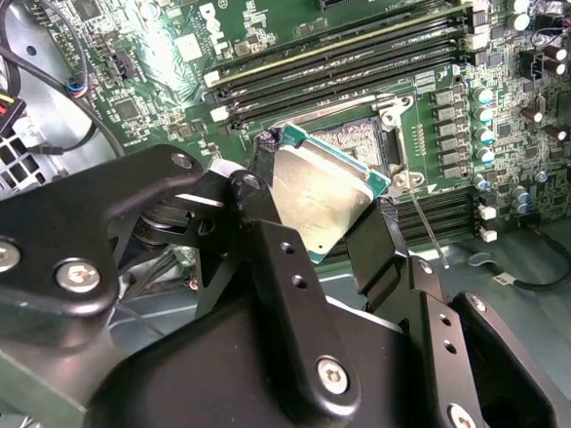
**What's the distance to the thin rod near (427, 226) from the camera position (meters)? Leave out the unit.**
0.283

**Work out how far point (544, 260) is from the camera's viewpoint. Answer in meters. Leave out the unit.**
0.254

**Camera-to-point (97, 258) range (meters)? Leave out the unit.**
0.068

